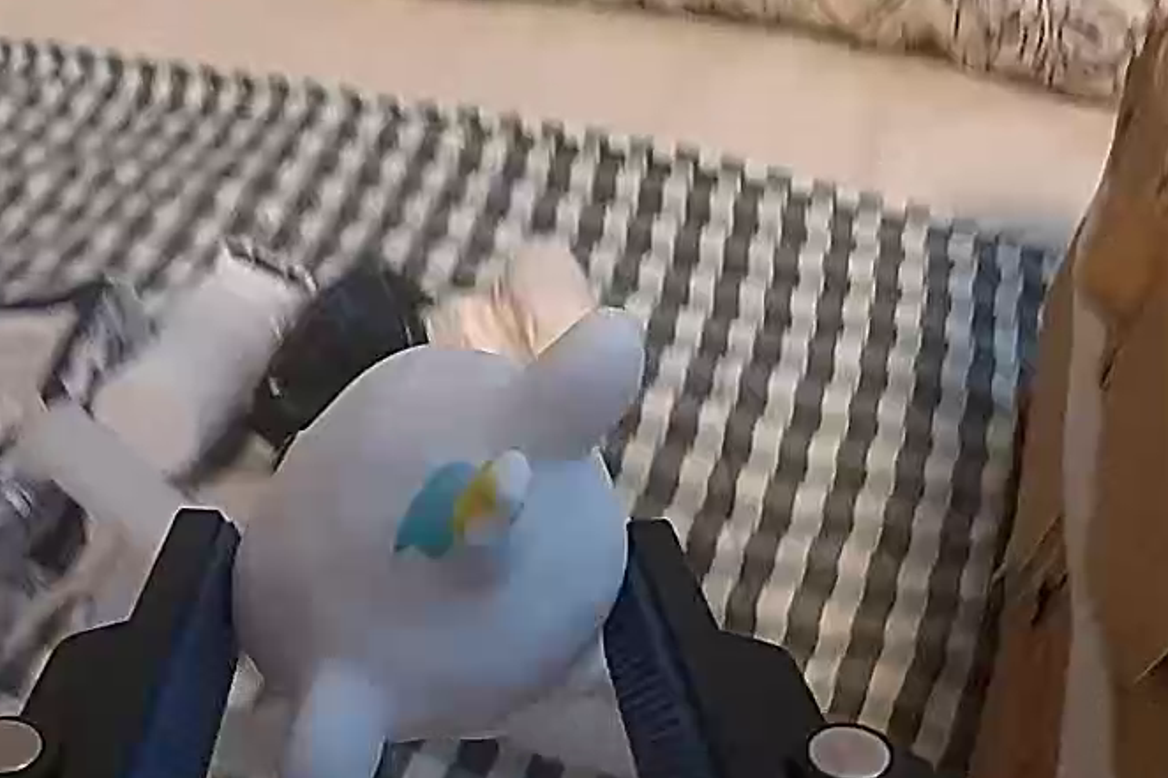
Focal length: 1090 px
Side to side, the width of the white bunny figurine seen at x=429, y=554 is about 39 mm.
